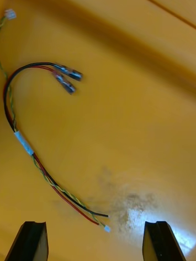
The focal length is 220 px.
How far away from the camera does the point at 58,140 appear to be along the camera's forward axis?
186mm

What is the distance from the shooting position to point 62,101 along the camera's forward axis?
17.2 cm

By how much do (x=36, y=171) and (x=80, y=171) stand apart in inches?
1.65

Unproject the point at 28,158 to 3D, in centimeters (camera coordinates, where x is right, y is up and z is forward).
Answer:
(-6.3, -2.5, 19.7)

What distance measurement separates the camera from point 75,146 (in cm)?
18.7

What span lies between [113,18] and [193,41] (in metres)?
0.035

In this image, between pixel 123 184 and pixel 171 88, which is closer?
pixel 171 88

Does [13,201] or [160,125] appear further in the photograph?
[13,201]

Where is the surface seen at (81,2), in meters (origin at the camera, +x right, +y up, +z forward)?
(-0.007, 0.053, 0.088)

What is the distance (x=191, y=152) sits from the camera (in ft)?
0.585

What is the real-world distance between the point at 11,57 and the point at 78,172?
0.363 ft

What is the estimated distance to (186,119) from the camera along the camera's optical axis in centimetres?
16.8

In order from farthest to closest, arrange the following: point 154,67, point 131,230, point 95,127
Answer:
point 131,230 > point 95,127 > point 154,67

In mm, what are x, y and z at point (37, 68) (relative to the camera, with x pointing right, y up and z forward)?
(-46, 47, 164)

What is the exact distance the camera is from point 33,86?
170mm

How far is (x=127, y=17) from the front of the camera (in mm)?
88

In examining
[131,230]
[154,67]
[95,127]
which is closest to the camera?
[154,67]

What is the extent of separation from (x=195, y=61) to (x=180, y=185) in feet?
0.422

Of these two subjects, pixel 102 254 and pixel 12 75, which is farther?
pixel 102 254

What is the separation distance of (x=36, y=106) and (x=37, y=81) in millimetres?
21

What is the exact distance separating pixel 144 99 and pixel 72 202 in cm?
11.9

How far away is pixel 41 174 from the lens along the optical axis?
200 millimetres

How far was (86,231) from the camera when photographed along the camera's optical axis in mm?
223
